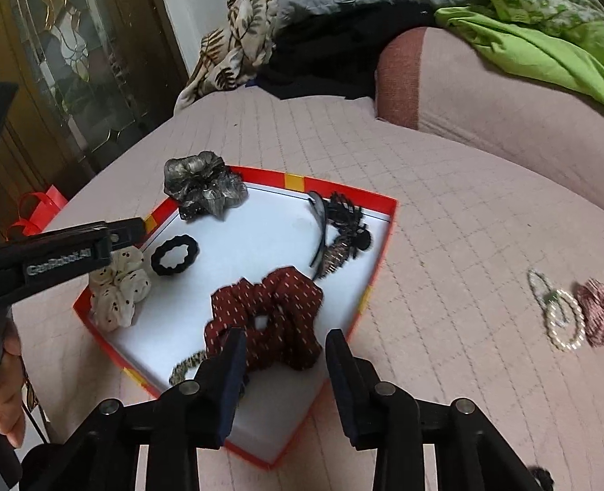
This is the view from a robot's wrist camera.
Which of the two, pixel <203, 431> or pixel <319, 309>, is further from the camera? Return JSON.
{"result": "pixel <319, 309>"}
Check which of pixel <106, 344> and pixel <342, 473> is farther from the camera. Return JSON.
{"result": "pixel <106, 344>"}
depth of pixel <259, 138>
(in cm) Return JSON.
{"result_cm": 46.5}
